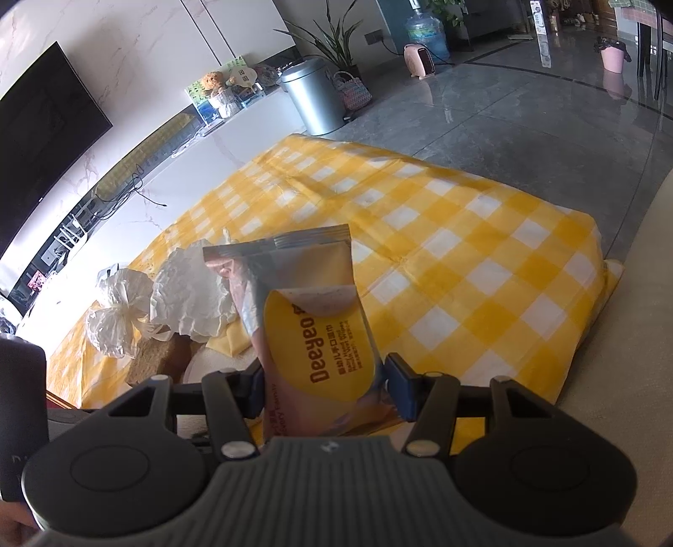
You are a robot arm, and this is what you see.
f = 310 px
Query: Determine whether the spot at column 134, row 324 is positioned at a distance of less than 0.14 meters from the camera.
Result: No
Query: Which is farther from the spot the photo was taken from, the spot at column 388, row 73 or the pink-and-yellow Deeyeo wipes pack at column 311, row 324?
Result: The spot at column 388, row 73
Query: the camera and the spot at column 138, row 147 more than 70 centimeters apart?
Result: Yes
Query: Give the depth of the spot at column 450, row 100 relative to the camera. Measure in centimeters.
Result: Approx. 129.5 centimeters
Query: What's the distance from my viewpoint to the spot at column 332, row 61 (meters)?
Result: Approx. 1.543 meters
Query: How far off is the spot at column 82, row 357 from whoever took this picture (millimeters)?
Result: Approx. 384 millimeters
